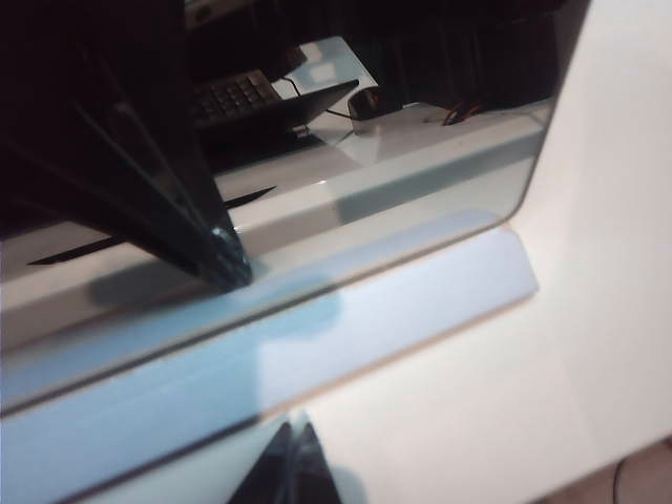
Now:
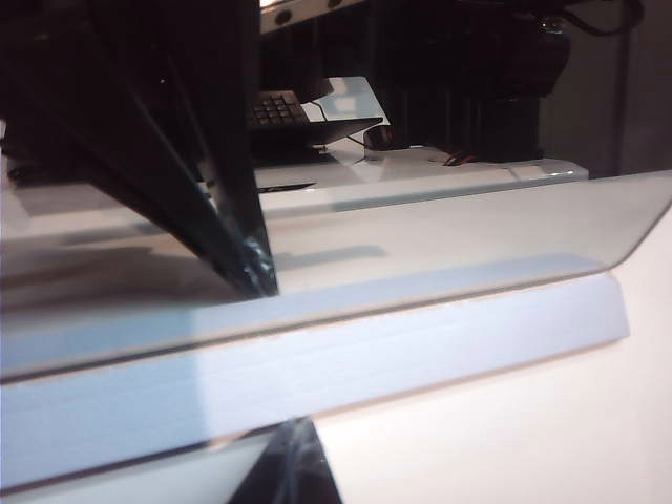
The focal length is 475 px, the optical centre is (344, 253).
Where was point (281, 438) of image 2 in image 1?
moved
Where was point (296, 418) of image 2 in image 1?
moved
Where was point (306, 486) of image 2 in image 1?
on the gripper
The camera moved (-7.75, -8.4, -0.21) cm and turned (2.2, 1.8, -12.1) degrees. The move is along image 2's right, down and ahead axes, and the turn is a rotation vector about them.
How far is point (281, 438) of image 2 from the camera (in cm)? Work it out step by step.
In image 1: it moved, so can't triangulate
Estimated depth ≈ 8.9 cm
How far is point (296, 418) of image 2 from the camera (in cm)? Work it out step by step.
In image 1: it moved, so can't triangulate
Estimated depth ≈ 9.5 cm
